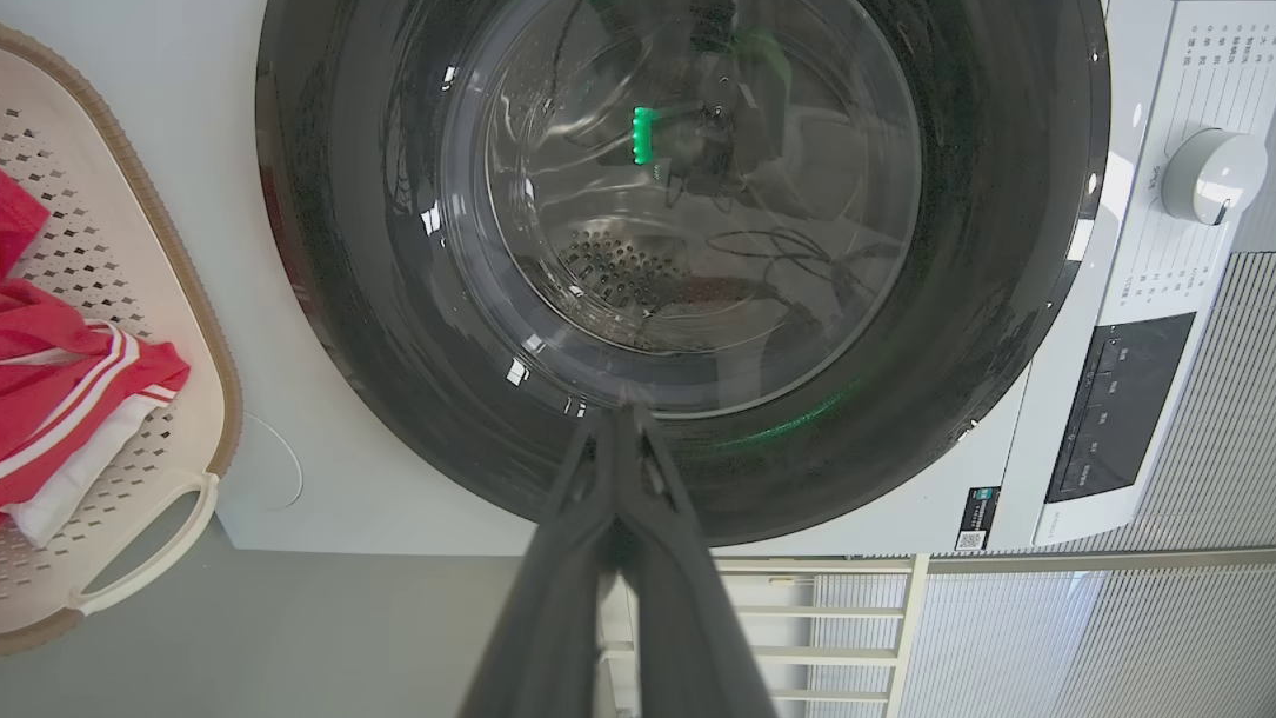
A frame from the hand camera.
The depth of the basket @ column 119, row 247 is 34.0 centimeters.
In this image, the depth of the control dial @ column 1216, row 171 is roughly 28.0 centimeters.
The width of the control dial @ column 1216, row 171 is 4.6 centimeters.
The segment joining the basket @ column 119, row 247 and the control dial @ column 1216, row 171 has a length of 61.6 centimeters.
